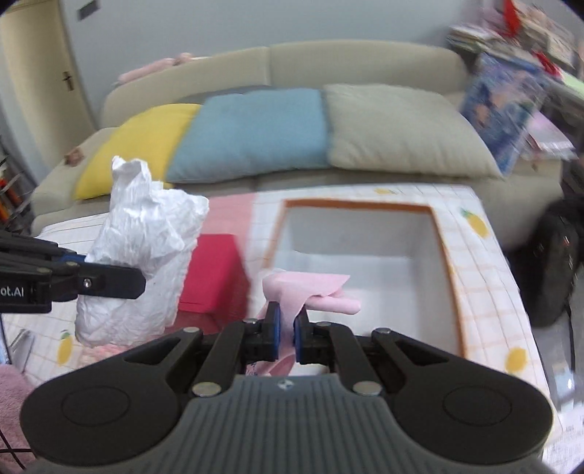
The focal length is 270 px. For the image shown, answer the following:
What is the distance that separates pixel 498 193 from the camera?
595mm

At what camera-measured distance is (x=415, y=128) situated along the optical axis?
1.802 feet

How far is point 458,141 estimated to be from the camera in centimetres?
53.0

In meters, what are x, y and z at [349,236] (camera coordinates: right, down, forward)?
(0.096, -0.014, 0.417)

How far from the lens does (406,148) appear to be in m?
0.539

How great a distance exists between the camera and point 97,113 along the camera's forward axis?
133.0cm

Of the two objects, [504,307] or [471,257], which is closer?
[504,307]

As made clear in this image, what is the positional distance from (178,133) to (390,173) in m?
0.600

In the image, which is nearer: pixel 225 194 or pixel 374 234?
pixel 374 234

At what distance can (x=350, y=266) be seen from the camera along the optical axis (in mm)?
434

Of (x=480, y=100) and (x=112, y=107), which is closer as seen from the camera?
(x=480, y=100)

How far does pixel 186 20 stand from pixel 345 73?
2.875ft

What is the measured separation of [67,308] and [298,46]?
1292mm

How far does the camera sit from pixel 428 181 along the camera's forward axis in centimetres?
59.4

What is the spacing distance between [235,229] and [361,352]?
485 millimetres

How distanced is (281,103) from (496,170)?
0.608 metres

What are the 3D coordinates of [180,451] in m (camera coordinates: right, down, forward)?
(-0.019, 0.037, 0.035)

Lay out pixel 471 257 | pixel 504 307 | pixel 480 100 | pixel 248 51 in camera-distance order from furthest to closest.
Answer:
pixel 248 51
pixel 480 100
pixel 471 257
pixel 504 307

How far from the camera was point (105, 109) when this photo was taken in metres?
1.144

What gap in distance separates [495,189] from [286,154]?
1.932ft

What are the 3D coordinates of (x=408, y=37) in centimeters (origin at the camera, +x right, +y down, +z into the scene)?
(62.3, -107.1, 99.3)

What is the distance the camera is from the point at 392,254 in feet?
1.406

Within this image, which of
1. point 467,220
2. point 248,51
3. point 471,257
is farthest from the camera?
point 248,51
